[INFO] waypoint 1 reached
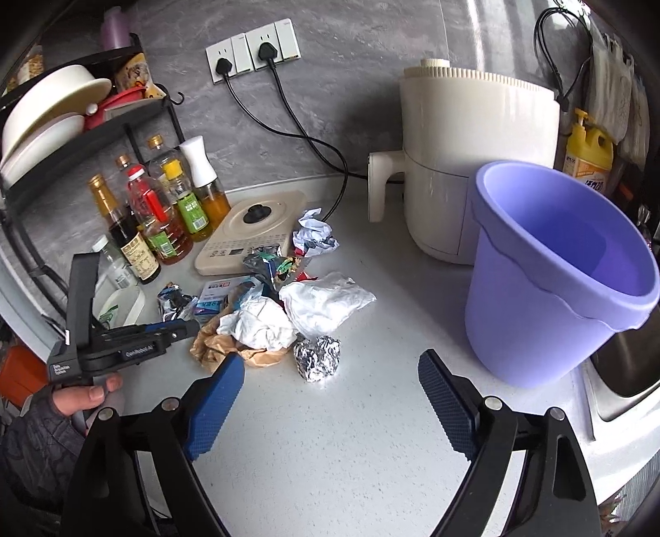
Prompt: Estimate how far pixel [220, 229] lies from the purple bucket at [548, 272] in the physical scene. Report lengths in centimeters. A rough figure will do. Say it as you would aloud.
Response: forty-nine centimetres

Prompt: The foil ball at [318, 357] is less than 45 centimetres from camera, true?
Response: yes

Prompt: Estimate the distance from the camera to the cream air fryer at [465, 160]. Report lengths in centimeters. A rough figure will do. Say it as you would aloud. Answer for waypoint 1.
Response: twenty-one centimetres

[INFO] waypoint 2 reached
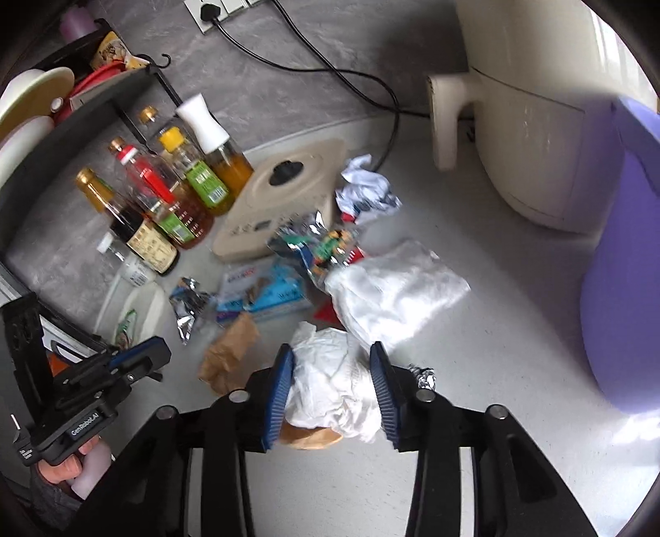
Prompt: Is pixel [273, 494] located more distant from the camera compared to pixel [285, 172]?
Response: no

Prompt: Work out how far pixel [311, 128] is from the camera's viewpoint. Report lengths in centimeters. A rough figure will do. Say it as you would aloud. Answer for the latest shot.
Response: thirty-seven centimetres

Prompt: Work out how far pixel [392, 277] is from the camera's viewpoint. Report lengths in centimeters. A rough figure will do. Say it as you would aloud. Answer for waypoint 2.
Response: eighteen centimetres

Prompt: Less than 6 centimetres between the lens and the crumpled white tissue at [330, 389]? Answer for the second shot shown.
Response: no

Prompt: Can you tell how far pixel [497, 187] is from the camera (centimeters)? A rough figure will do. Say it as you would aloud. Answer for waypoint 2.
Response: twenty-one centimetres

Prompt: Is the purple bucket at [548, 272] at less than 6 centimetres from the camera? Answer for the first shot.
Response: no

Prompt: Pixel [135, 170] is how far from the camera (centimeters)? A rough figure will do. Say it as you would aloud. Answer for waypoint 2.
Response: twenty-eight centimetres

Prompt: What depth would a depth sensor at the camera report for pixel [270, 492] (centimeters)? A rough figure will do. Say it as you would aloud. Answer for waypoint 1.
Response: seventeen centimetres

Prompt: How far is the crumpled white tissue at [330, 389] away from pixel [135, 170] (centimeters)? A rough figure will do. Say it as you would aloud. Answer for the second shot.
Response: forty-one centimetres

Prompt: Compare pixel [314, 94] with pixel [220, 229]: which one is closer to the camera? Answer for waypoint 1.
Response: pixel [314, 94]

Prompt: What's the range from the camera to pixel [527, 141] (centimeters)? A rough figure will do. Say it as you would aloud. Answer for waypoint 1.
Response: seventeen centimetres

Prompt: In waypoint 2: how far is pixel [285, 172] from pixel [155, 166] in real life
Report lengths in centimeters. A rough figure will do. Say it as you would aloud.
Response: twenty-two centimetres

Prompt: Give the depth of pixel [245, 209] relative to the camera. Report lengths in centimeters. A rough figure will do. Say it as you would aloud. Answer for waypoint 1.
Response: forty-nine centimetres

